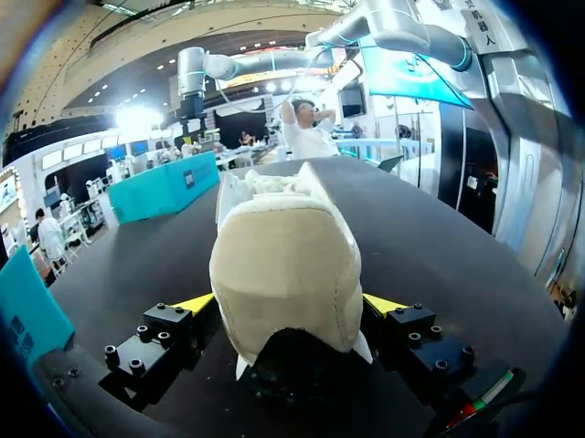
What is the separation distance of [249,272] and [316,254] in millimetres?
24

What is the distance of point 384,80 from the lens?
95.7cm

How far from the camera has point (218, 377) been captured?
10.3 centimetres

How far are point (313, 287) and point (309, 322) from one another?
15 millimetres

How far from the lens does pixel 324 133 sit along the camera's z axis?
4.953 feet

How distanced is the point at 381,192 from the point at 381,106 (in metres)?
4.481

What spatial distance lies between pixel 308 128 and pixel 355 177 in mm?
1093

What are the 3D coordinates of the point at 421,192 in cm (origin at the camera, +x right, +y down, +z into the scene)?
(32.6, -7.8, 39.7)

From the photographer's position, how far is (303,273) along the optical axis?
64 millimetres

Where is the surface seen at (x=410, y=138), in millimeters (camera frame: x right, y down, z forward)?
(2256, -1606, 2867)

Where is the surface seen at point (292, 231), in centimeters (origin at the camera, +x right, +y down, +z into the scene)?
(0.0, 0.3, 6.4)

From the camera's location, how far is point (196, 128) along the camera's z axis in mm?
621

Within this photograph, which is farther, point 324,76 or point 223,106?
point 223,106

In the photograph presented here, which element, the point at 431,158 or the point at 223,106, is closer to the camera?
the point at 431,158

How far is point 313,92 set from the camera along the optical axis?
506.7cm

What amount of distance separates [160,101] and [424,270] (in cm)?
710.3

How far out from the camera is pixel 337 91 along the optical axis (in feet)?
15.702

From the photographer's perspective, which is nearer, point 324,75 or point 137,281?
point 137,281

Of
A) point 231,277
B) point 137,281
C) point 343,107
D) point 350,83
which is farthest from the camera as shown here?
point 343,107

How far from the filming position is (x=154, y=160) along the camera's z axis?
4.773 metres

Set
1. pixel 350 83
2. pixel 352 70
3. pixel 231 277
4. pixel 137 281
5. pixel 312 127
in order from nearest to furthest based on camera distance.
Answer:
pixel 231 277
pixel 137 281
pixel 312 127
pixel 352 70
pixel 350 83

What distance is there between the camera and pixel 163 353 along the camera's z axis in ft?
0.146

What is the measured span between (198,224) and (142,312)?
0.243m
